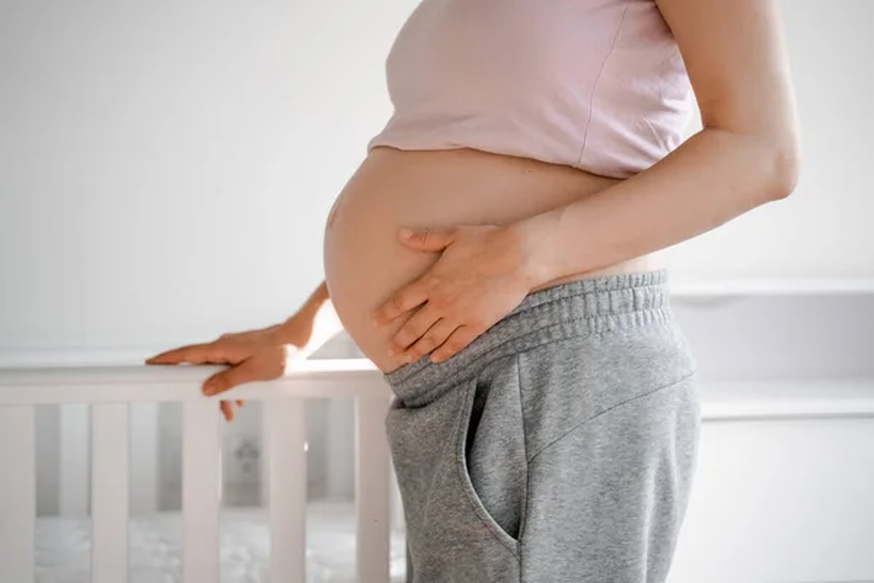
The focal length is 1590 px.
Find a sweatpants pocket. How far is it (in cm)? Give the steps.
Location: (494, 451)
Opposite edges: (493, 363), (503, 542)
Size in pixels = sqrt((503 - 493)^2 + (542 - 363)^2) = 179 px
Actual size: about 16.5 cm
Distance from the camera = focal length * actual size / size in pixels = 1590 * 16.5 / 179 = 146.6 cm
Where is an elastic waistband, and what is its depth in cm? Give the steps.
Location: (542, 328)
Opposite edges: (394, 386), (664, 279)
Size in pixels = sqrt((664 - 394)^2 + (386 - 279)^2) = 290 px
Actual size: about 27.1 cm
Distance from the camera = focal length * actual size / size in pixels = 1590 * 27.1 / 290 = 148.6 cm
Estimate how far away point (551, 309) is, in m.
1.467
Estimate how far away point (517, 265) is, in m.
1.430
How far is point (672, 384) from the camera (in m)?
1.483
